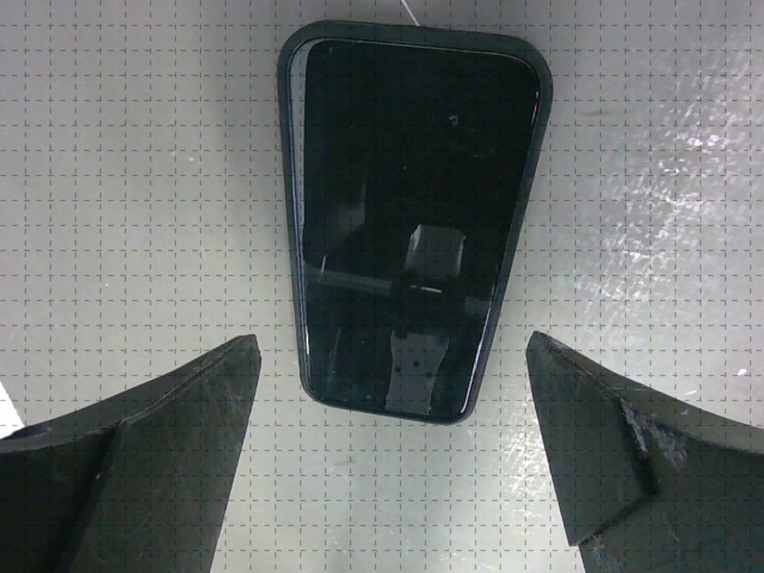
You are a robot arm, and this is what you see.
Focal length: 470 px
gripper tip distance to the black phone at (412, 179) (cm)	5.3
